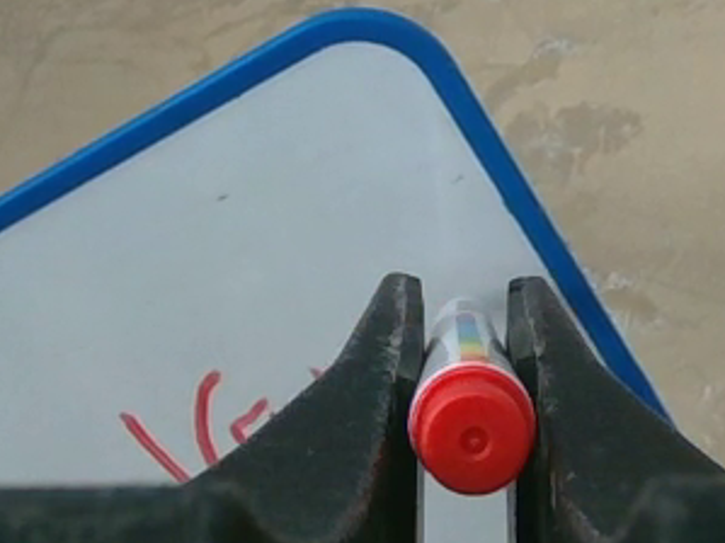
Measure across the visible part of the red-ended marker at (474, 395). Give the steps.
Real size: about 1.1 cm
Edge pixels: (407, 431), (515, 375)
Size in the image = sqrt((515 - 407)^2 + (431 - 375)^2) = 122 px
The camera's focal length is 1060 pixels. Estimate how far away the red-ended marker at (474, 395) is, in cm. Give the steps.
Depth = focal length * real size / size in the image = 1060 * 1.1 / 122 = 9.6 cm
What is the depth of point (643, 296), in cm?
37.3
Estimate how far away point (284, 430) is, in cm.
9.5
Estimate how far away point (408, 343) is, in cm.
12.0
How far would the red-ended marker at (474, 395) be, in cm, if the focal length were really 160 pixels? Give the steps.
Depth = focal length * real size / size in the image = 160 * 1.1 / 122 = 1.4 cm
